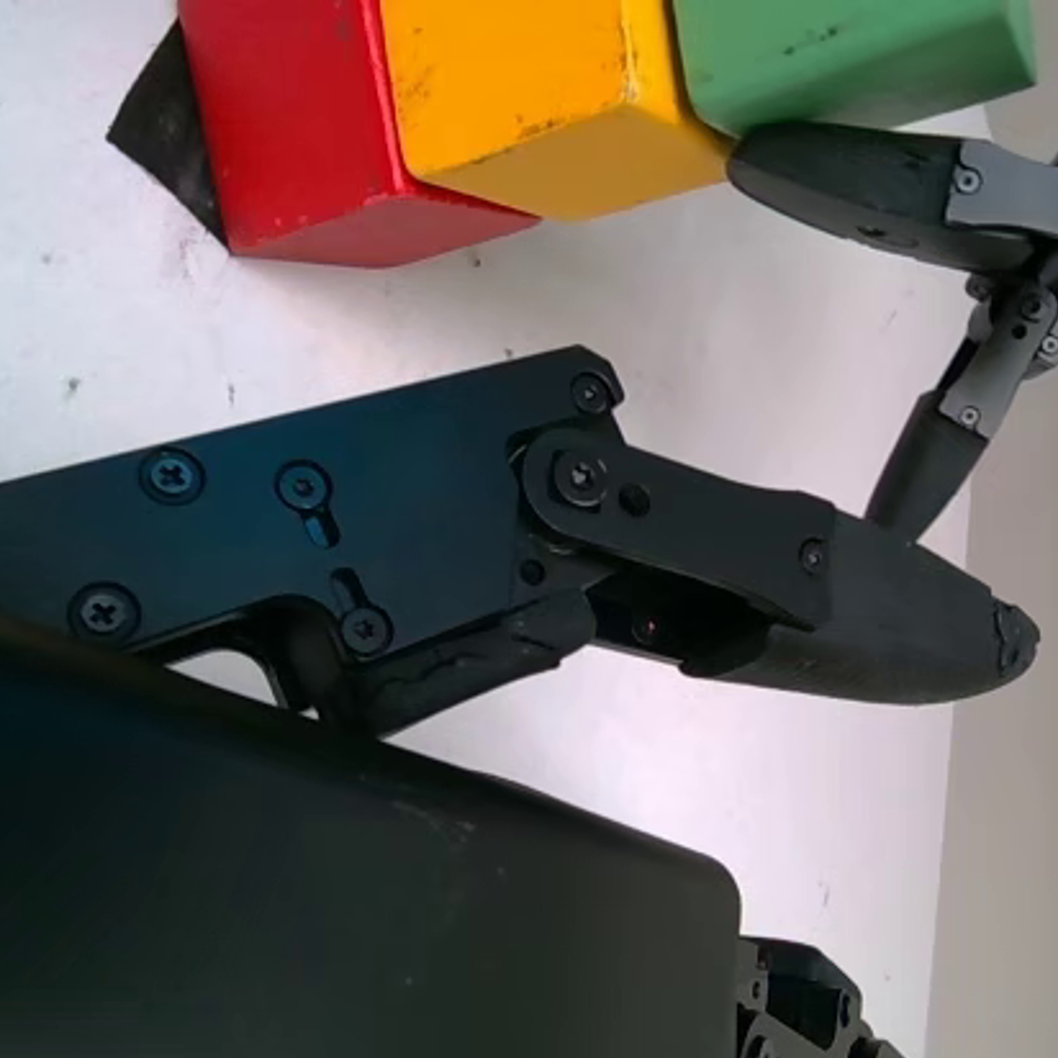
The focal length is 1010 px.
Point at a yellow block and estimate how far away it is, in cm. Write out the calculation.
Location: (543, 109)
Edges: (396, 110), (689, 110)
Size in the image = 689 - 396 = 293 px
Actual size ~ 5.0 cm
Depth = focal length * actual size / size in the image = 1010 * 5.0 / 293 = 17.2 cm
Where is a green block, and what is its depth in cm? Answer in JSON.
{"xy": [766, 62], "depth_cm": 15.5}
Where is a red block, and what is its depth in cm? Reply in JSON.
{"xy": [314, 186], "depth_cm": 18.2}
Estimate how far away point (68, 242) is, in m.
0.17
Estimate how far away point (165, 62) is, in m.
0.19
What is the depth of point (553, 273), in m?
0.30
